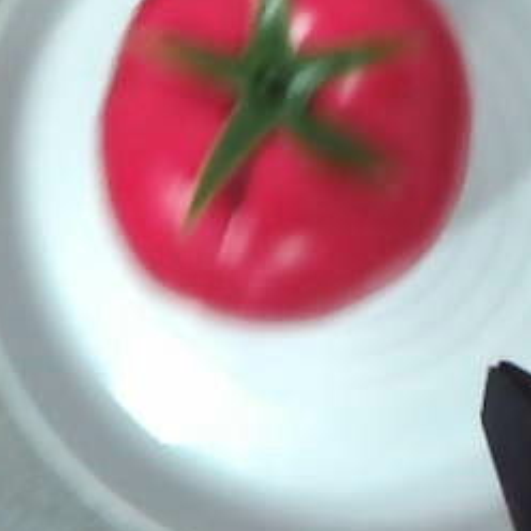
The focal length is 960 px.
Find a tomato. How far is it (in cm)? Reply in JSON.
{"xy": [285, 112], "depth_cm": 17.5}
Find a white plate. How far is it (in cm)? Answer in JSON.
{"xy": [309, 461], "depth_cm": 23.1}
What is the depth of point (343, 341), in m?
0.231
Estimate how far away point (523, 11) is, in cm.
22.3
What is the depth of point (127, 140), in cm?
19.3
